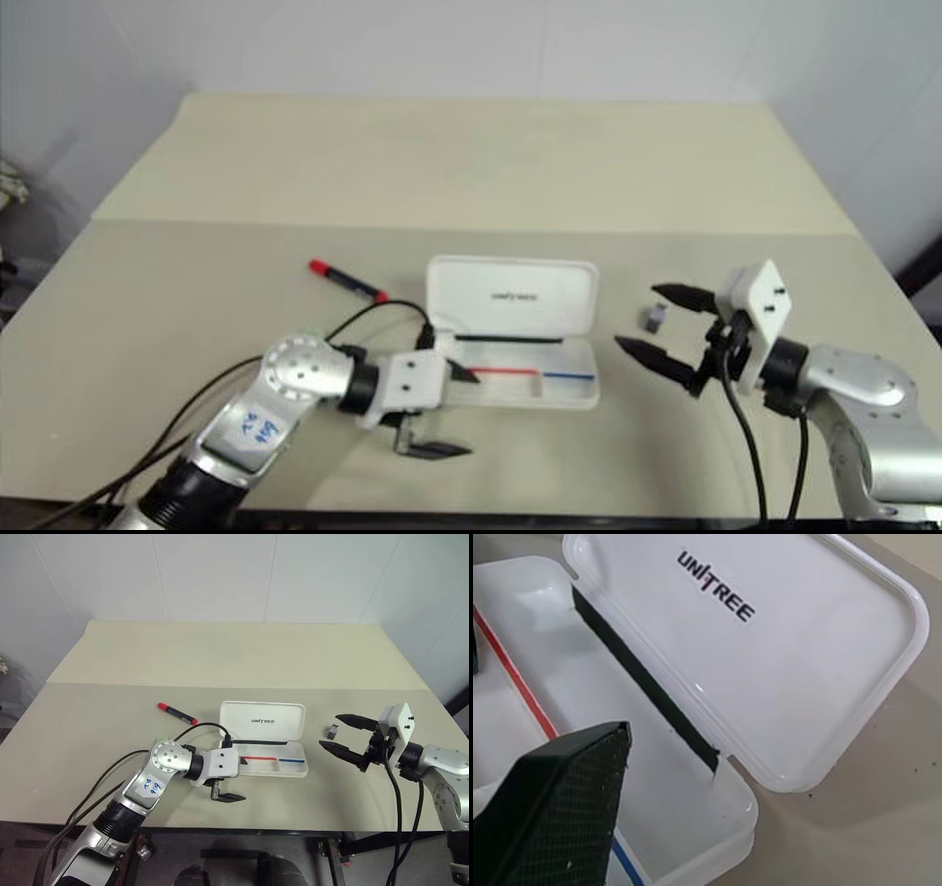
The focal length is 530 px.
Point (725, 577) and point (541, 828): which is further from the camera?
Point (725, 577).
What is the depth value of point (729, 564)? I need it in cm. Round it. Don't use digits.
Sixteen centimetres.
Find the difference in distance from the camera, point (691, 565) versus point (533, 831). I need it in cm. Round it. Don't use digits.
Ten centimetres.
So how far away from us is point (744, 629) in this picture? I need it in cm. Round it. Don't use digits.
Fifteen centimetres.
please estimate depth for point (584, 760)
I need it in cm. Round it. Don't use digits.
Eight centimetres.
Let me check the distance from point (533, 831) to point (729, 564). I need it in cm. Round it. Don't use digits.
Eleven centimetres.
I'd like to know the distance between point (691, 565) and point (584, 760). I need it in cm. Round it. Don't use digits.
Ten centimetres.
